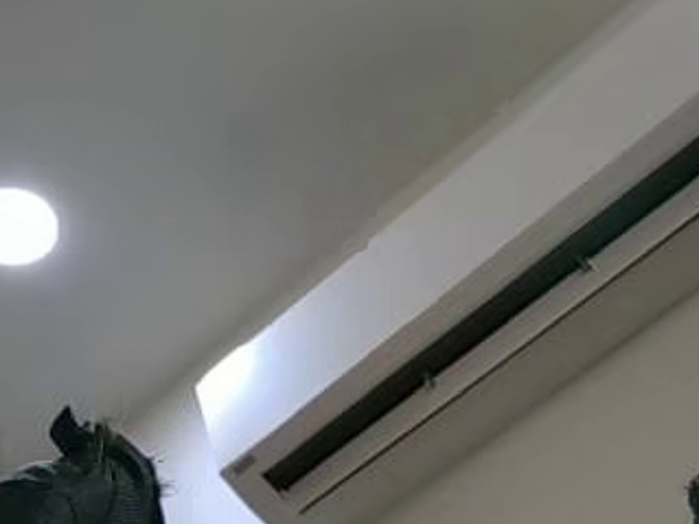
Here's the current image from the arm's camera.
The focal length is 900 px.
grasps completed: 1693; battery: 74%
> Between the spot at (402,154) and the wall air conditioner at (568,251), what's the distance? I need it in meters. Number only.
0.428
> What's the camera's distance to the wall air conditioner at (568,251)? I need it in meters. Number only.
0.654
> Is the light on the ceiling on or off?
Switched on
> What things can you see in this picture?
I can see a white wall air conditioner, a lit ceiling light, the ceiling and wall, and dark, frayed-looking gripper parts at the lower edges.
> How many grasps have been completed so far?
So far, 1693 grasps have been completed.
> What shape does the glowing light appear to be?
The glowing light looks round.
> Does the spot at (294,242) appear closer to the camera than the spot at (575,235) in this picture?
No
